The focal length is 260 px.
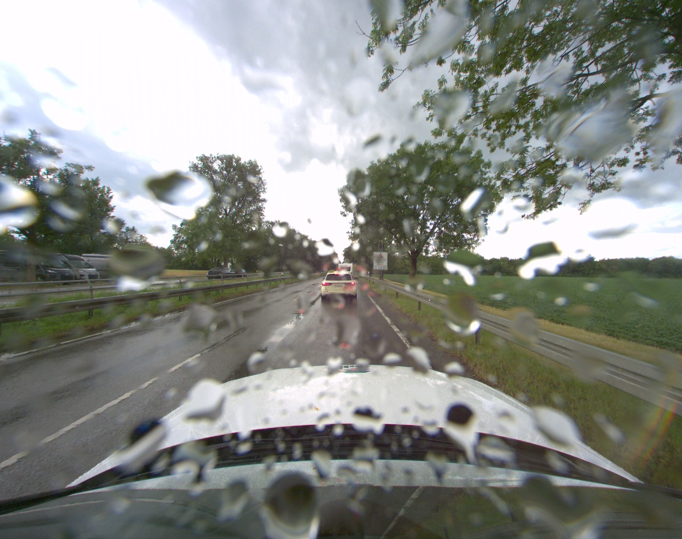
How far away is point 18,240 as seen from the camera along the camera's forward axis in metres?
28.0

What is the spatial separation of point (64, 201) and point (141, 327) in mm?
15803

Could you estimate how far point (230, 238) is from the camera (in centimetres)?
4581

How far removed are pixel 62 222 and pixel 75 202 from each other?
1702 millimetres

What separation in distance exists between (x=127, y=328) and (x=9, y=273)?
22.4 metres

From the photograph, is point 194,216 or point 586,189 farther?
point 194,216

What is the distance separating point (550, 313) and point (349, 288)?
12.5m

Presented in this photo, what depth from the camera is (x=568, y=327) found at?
11.3 m

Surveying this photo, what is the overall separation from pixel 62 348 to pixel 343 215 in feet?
66.4

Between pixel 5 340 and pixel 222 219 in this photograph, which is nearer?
pixel 5 340

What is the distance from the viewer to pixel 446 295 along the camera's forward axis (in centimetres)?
2675

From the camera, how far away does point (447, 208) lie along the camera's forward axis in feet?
53.8

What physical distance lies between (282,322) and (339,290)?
16.5 feet

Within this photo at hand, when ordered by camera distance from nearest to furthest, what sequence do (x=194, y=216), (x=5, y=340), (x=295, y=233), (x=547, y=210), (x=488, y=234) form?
(x=5, y=340)
(x=547, y=210)
(x=488, y=234)
(x=194, y=216)
(x=295, y=233)

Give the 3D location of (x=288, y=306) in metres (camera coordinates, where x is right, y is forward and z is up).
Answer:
(-2.20, 10.71, -1.53)

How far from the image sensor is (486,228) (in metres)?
18.0

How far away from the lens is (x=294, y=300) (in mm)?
12979

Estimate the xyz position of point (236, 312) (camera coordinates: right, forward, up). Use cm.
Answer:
(-383, 940, -157)

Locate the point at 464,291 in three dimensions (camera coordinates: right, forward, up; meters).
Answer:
(14.71, 30.28, -2.61)

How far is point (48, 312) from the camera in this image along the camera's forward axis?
6.36 meters

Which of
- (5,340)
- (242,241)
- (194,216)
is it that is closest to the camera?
(5,340)

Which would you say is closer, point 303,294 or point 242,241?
point 303,294

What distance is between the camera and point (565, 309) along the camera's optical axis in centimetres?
1567
